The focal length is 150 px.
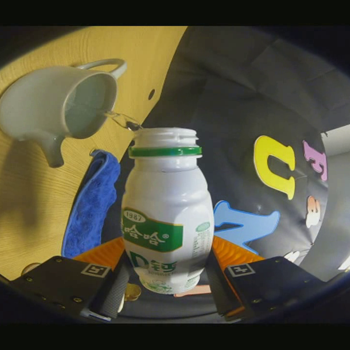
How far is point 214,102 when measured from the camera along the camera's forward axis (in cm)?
50.4

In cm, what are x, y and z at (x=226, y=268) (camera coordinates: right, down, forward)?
(3.6, 6.5, 6.9)

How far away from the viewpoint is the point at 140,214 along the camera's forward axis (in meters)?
0.075

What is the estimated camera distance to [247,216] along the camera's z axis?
0.500 m

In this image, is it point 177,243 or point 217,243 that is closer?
point 177,243

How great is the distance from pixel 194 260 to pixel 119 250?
0.060 m

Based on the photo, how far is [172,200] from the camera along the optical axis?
7.4 centimetres

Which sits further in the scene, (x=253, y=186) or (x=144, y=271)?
(x=253, y=186)

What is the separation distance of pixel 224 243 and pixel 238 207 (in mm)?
478

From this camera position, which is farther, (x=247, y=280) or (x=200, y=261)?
(x=200, y=261)

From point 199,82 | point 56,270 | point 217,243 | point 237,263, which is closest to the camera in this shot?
point 56,270

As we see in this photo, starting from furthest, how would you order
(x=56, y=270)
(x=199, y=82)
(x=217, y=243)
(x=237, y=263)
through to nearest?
(x=199, y=82) > (x=217, y=243) > (x=237, y=263) > (x=56, y=270)

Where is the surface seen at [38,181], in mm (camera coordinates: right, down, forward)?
(-146, 3, 104)

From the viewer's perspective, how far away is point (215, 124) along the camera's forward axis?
0.515m

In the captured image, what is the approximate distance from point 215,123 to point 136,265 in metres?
0.554

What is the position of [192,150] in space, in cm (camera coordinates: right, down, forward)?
(1.0, -1.6, 8.1)

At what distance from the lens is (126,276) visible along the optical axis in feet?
0.276

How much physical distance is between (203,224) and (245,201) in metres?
0.533

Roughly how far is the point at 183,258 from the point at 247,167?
0.542 metres

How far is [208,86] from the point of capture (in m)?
0.490

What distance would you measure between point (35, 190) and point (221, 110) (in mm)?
614

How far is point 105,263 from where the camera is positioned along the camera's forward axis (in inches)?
2.89

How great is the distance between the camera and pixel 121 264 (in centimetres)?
7.8
